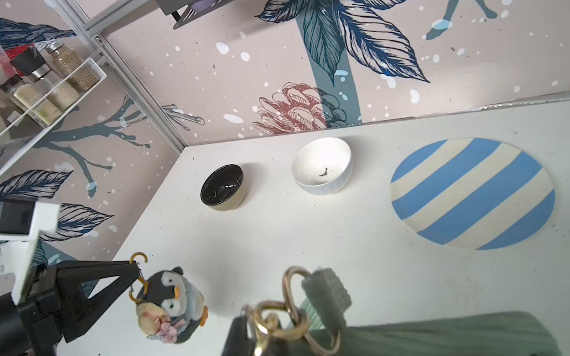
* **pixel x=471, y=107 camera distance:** 61 cm.
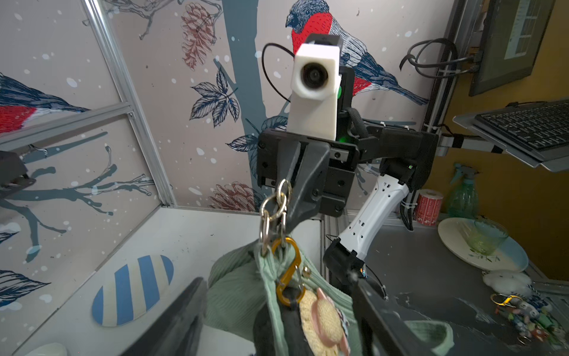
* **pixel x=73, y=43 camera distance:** 58 cm.
